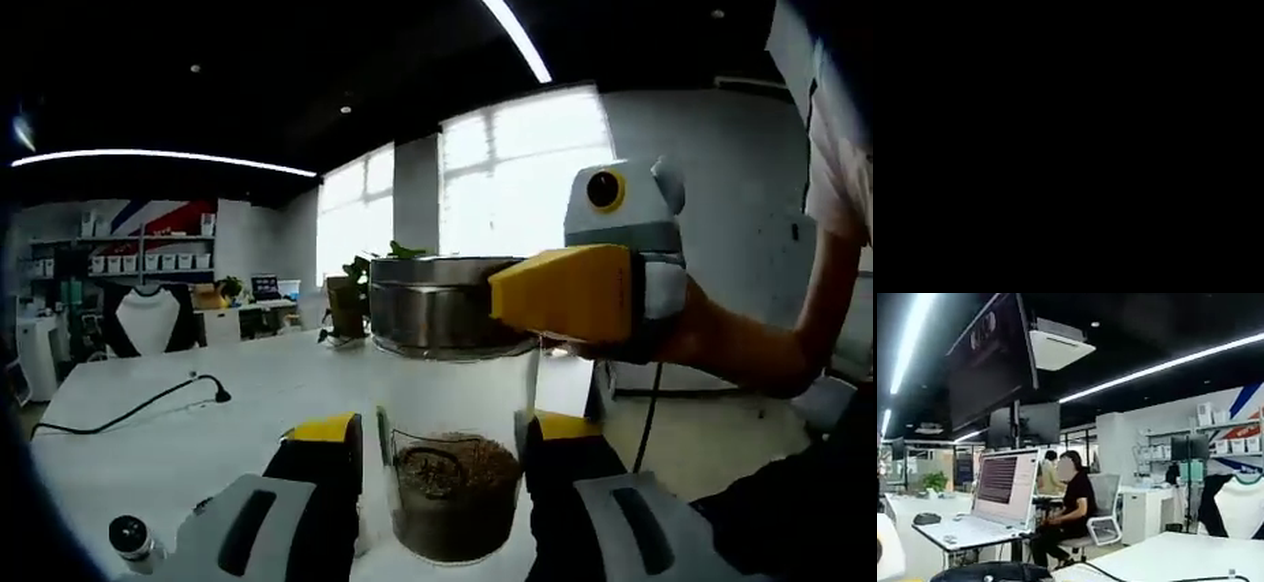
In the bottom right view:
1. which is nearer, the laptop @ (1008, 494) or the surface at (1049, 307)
The laptop @ (1008, 494)
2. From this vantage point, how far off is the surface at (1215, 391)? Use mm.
4985 mm
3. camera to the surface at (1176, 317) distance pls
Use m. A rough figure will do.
3.16 m
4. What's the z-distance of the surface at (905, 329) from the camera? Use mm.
2762 mm
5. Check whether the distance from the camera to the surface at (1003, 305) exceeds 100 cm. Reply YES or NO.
NO
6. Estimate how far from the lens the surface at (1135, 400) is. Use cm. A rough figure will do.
595 cm
